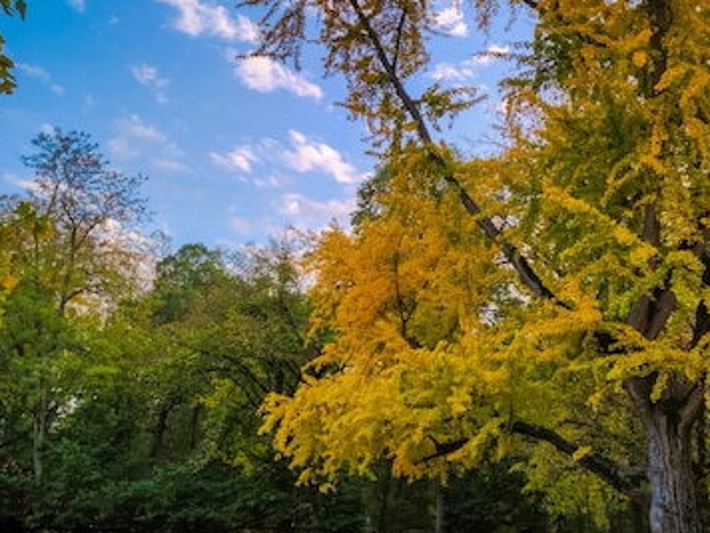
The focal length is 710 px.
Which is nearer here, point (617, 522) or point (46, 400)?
point (46, 400)

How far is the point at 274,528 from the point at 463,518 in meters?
6.36

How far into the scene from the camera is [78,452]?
1925cm

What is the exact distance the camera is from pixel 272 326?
66.7 ft

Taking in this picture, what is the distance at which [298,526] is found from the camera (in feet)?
67.9

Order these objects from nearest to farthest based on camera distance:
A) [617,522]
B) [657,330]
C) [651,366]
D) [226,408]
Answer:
[651,366]
[657,330]
[226,408]
[617,522]

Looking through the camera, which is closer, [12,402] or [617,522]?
[12,402]

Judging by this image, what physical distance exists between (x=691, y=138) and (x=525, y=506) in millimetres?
17943

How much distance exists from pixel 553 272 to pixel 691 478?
3.01 metres

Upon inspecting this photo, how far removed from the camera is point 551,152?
8.25 meters

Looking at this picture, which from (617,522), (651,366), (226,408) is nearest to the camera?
(651,366)

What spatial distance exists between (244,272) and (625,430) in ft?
49.7

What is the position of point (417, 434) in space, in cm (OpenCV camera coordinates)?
(74, 189, 814)

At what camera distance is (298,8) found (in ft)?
34.0

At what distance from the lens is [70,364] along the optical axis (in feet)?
61.2

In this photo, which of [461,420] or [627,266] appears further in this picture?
[461,420]

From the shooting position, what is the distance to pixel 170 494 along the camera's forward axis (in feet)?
65.3

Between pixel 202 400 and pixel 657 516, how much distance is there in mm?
13503

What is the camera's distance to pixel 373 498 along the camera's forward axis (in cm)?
2945

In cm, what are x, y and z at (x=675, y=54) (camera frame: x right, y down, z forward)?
(381, -251, 790)

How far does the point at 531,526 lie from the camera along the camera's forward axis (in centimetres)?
2365

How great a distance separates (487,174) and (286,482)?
1379 centimetres

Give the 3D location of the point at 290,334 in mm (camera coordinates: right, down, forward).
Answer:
(-1730, 1852, 20239)
